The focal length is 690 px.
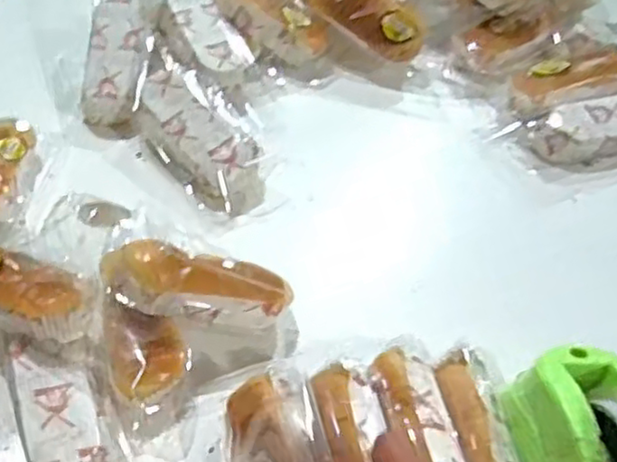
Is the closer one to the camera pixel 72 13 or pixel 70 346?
pixel 70 346

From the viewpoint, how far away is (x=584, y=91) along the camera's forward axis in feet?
2.63

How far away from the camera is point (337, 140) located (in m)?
0.77

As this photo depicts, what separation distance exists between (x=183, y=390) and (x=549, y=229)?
0.40 metres

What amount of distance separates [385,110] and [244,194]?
8.91 inches

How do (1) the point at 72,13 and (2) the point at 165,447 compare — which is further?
(1) the point at 72,13

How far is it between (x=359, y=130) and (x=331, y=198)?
0.11m

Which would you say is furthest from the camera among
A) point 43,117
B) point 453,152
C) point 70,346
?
point 453,152

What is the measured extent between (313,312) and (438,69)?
1.276 feet

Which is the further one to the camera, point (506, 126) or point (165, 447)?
point (506, 126)

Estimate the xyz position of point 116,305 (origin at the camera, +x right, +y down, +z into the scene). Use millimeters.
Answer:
(-145, 56, 504)

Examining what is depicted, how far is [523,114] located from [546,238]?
0.16 meters

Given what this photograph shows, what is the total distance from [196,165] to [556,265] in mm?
345

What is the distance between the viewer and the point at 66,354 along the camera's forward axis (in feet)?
1.56

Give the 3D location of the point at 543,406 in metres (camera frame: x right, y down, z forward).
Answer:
(0.140, 0.111, 0.468)

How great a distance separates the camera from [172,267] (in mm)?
504

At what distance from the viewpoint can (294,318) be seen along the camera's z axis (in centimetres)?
59.8

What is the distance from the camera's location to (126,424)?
483 mm

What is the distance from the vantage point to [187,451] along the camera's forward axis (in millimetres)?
490

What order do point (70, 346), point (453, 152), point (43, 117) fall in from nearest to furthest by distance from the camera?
point (70, 346), point (43, 117), point (453, 152)

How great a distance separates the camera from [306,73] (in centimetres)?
83.9

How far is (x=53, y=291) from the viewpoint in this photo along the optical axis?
48.7cm

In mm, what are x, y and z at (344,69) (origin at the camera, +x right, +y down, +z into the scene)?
(34, -186, 849)
